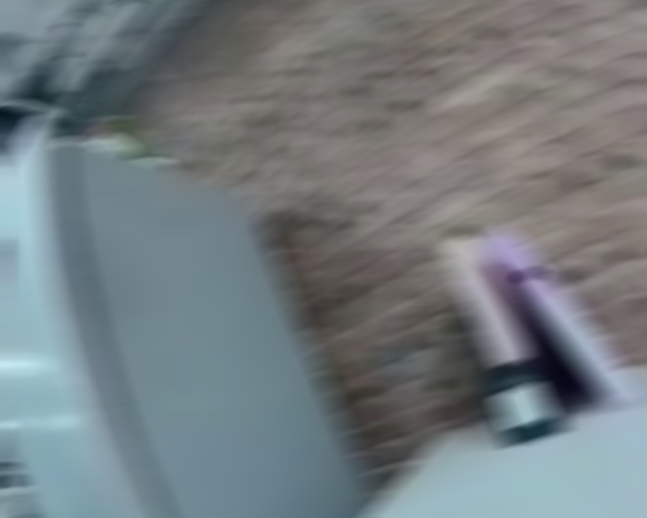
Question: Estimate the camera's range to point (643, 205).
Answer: about 62.4 cm

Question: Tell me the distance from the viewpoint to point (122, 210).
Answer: about 66.6 cm

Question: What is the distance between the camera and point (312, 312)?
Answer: about 101.4 cm

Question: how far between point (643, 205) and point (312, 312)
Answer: about 83.8 cm

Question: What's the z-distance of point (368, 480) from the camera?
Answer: about 85.8 cm

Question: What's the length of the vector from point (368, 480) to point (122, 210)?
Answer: about 84.8 cm

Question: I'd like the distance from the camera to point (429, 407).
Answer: about 80.2 cm

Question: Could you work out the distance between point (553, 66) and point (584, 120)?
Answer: about 15.7 cm

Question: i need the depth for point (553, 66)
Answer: about 76.8 cm

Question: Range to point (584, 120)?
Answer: about 71.5 cm

